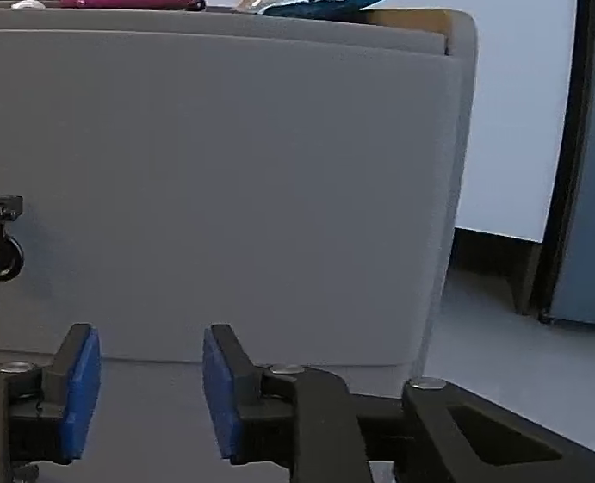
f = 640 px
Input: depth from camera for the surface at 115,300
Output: Estimated at 29.5cm.
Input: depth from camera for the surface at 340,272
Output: Estimated at 31.2cm.
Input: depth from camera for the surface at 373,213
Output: Estimated at 30.5cm.
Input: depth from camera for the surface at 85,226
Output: Estimated at 28.0cm.
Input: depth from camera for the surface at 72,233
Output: Estimated at 28.0cm.
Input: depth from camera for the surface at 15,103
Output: Estimated at 25.7cm.
